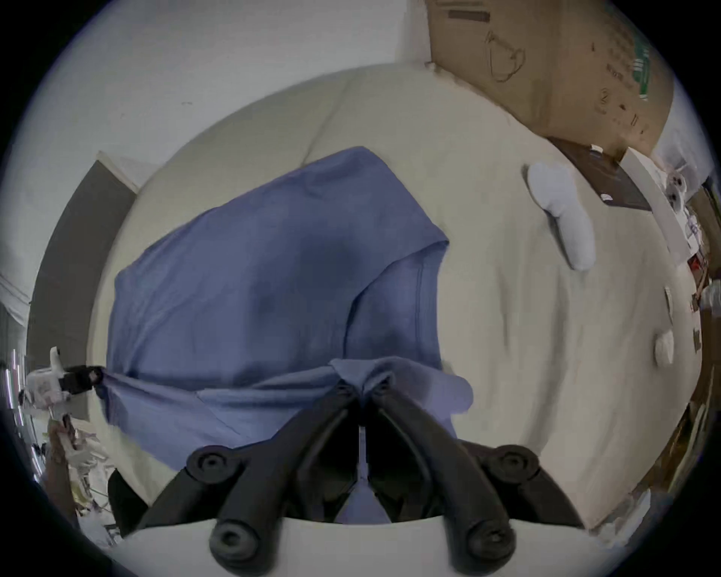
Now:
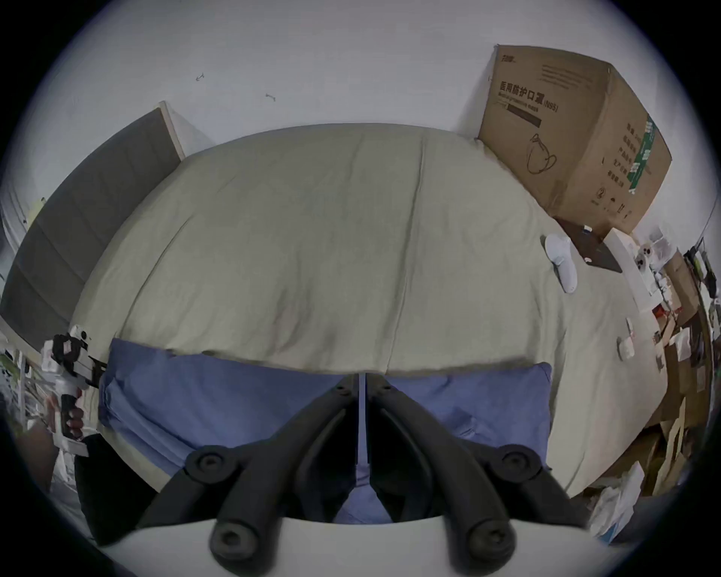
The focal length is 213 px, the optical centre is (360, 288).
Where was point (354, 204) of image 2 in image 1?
[230, 206]
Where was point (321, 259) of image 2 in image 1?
[191, 297]
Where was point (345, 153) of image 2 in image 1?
[248, 134]
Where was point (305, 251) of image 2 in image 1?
[182, 289]
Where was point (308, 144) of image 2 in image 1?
[221, 138]
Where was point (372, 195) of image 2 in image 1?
[251, 185]
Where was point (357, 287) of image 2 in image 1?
[213, 330]
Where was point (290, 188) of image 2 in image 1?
[187, 207]
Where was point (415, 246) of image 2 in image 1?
[280, 248]
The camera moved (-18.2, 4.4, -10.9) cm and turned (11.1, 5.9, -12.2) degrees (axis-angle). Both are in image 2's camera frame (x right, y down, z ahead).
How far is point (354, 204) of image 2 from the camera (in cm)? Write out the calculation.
In image 1: (230, 206)
Lens distortion: too large to triangulate
Estimated depth ≈ 37.2 cm
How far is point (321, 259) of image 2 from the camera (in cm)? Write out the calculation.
In image 1: (191, 297)
Lens distortion: too large to triangulate
Estimated depth ≈ 30.1 cm
